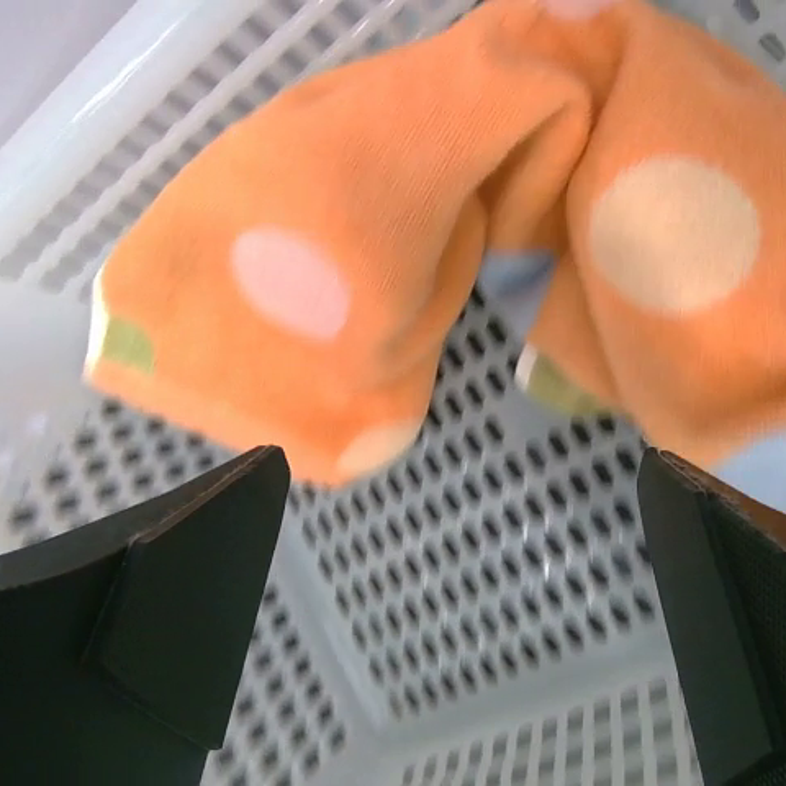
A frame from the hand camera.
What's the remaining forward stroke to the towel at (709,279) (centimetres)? 5.8 cm.
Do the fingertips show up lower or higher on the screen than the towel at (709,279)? Lower.
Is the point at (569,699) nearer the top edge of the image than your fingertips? No.
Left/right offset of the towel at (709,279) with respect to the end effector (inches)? 2.8 in to the right.
